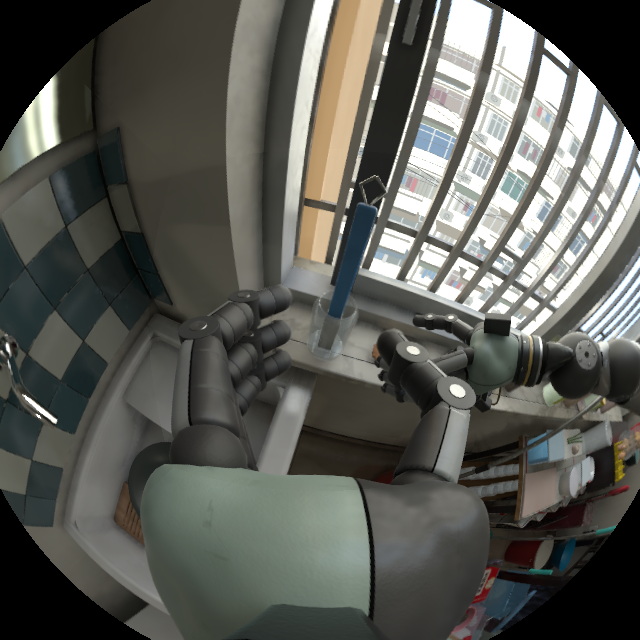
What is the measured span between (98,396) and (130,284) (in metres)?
0.28

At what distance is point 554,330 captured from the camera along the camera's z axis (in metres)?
0.30

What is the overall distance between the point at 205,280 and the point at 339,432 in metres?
0.94

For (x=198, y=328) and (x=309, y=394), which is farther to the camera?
(x=309, y=394)

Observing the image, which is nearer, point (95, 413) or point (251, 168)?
point (251, 168)

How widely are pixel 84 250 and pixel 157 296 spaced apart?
23.0 centimetres

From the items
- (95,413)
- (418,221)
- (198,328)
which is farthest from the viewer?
(418,221)

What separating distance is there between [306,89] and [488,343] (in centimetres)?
39.2

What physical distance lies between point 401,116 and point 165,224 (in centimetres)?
38.4

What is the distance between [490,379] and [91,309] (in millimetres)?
637

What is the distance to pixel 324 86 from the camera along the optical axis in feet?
0.86

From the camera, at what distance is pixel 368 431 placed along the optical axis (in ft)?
2.77

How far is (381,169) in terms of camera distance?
10.13 inches

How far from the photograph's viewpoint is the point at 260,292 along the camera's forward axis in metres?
0.11

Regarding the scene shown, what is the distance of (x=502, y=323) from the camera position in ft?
0.55

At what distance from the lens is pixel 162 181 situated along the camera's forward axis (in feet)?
0.67

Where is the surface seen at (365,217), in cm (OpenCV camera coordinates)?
(4.8, -10.7, 20.7)

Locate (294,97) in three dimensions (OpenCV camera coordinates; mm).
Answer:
(-32, -279, 169)

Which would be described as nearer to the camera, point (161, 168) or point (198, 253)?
point (161, 168)

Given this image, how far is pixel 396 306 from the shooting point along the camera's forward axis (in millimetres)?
457

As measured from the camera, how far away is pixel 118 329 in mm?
346

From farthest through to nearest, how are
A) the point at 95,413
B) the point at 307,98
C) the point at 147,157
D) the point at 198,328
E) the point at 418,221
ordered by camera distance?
the point at 418,221
the point at 95,413
the point at 307,98
the point at 147,157
the point at 198,328

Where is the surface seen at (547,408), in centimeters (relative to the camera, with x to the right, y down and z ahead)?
(70.9, 27.6, 36.8)
